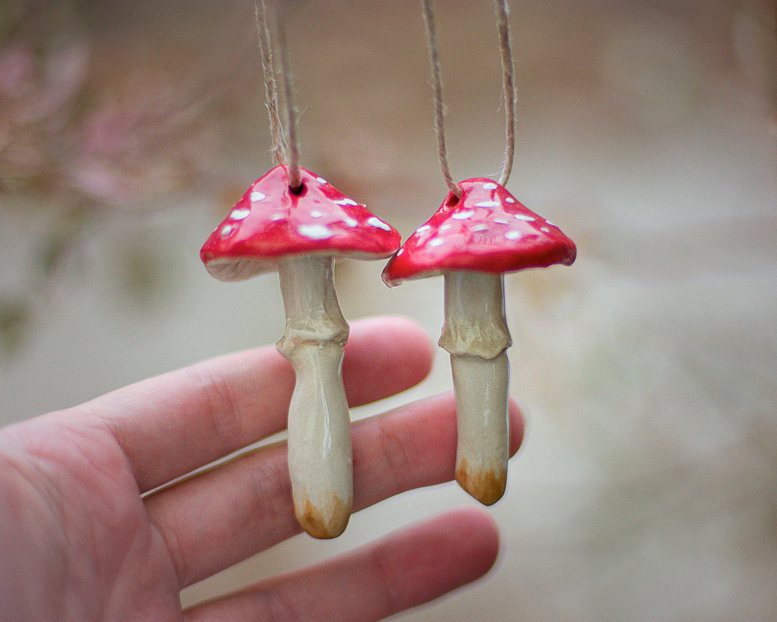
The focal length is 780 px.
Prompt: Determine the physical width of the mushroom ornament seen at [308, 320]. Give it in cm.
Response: 3.8 centimetres

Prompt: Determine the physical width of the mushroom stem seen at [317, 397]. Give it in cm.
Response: 1.1 centimetres

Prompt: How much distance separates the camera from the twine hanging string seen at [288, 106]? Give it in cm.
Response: 14.8 centimetres

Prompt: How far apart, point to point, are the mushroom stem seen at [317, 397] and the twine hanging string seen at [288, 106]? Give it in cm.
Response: 5.9 centimetres

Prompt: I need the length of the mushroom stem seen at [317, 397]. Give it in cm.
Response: 5.9 centimetres

